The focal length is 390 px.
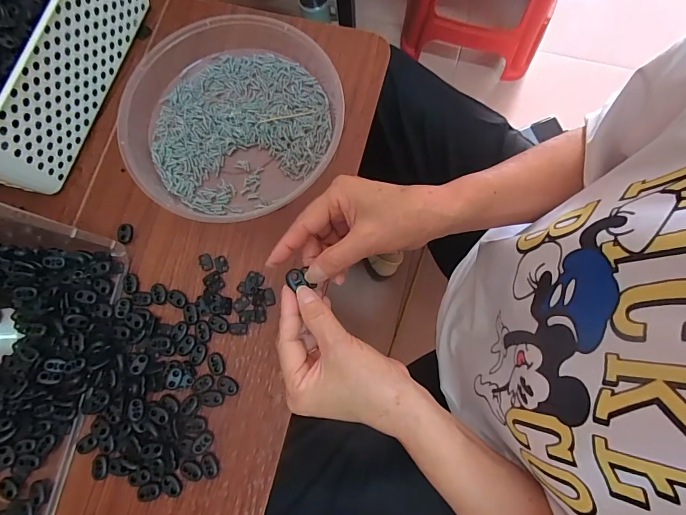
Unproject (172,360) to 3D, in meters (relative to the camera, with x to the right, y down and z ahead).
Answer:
(-0.169, 0.102, 0.394)

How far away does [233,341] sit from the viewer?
40.0cm

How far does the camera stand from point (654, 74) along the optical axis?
24.3 cm

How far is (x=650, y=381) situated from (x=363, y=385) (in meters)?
0.159

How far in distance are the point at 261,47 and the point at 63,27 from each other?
7.65 inches

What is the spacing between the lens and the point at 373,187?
11.77 inches

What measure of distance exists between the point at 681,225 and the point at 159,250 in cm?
43.3

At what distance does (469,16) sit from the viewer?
1121 millimetres

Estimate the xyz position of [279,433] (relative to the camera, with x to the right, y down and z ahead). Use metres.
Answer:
(-0.061, 0.170, 0.382)

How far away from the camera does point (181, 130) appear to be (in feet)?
1.464

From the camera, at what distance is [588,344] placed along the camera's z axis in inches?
8.95

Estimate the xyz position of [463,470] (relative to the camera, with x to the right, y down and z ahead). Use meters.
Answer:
(0.083, 0.147, 0.271)

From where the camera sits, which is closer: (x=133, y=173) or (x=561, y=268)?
(x=561, y=268)

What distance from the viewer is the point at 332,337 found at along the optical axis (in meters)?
0.280

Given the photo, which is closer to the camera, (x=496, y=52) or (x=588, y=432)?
(x=588, y=432)

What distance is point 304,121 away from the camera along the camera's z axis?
1.442ft

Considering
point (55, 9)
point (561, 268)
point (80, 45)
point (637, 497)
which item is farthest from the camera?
point (80, 45)

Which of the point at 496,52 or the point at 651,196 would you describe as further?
the point at 496,52

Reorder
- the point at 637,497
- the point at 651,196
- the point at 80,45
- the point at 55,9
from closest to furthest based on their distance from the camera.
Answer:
the point at 637,497 < the point at 651,196 < the point at 55,9 < the point at 80,45

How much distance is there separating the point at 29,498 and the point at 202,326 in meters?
0.214

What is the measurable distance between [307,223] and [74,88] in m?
0.318

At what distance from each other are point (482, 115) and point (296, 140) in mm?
248

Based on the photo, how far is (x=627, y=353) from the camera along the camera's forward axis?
202 millimetres
